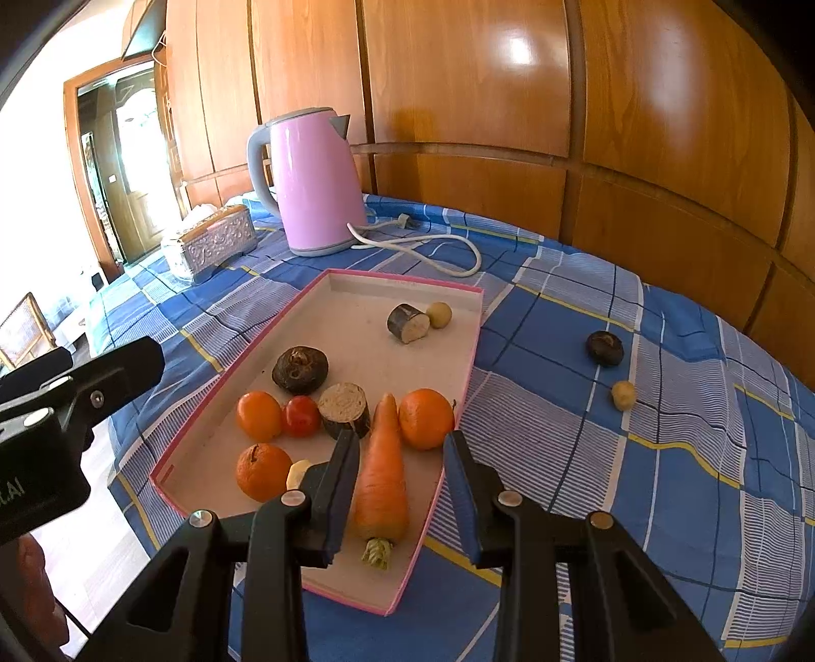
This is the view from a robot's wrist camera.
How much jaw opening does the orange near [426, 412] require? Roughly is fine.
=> about 4 centimetres
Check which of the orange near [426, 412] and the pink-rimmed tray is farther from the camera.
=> the pink-rimmed tray
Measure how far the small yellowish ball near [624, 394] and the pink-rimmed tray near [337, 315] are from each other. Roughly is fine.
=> about 30 centimetres
